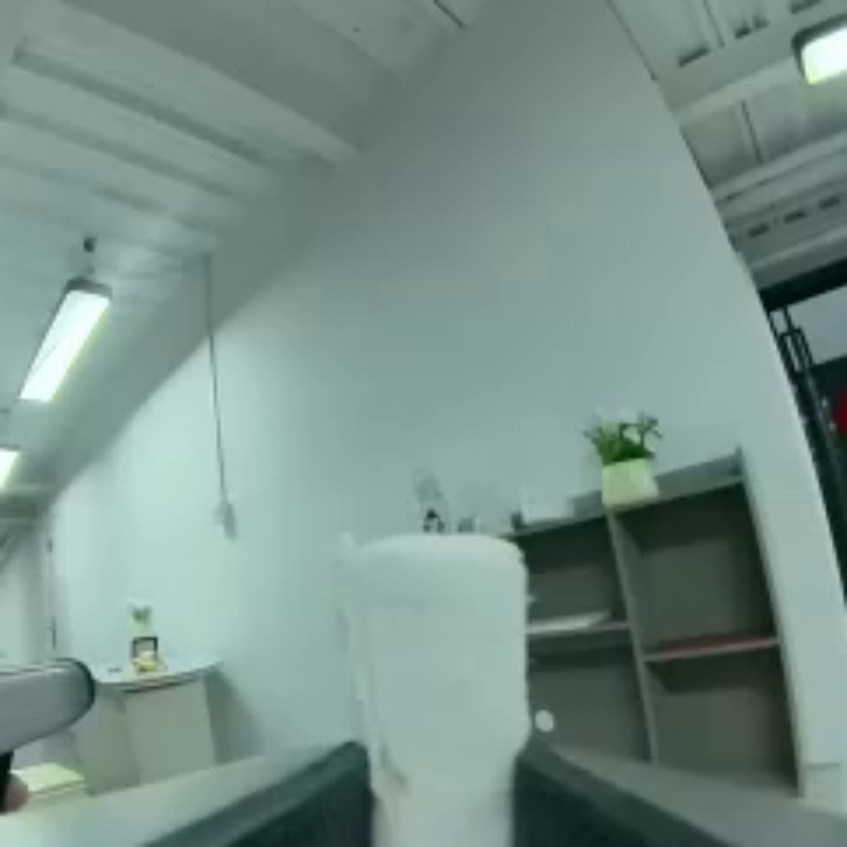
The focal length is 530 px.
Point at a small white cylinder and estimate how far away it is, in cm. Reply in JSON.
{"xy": [428, 607], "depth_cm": 10.1}
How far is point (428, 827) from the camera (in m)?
0.099
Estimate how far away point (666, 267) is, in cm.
99.5
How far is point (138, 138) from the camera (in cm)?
155.7
